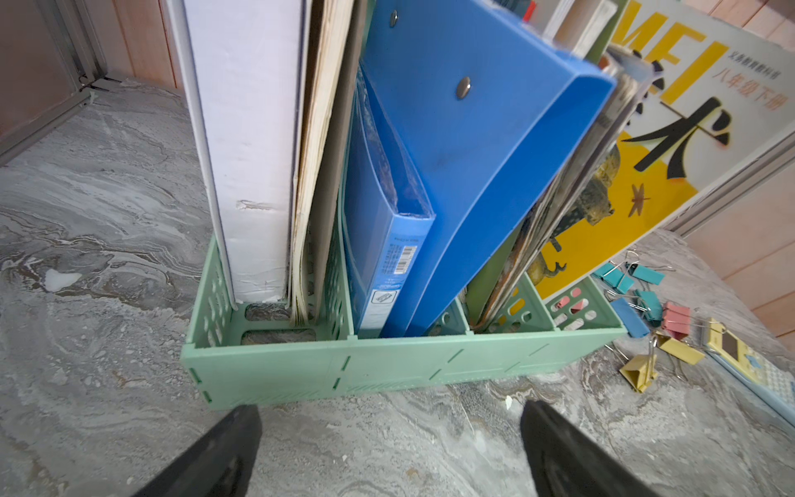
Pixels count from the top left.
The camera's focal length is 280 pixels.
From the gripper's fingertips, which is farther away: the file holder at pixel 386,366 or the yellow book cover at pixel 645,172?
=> The yellow book cover.
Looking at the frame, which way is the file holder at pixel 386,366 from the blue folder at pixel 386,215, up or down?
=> Down.
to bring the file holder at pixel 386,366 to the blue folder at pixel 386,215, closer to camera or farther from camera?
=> Closer.
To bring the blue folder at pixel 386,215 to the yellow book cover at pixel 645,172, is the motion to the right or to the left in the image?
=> Right.
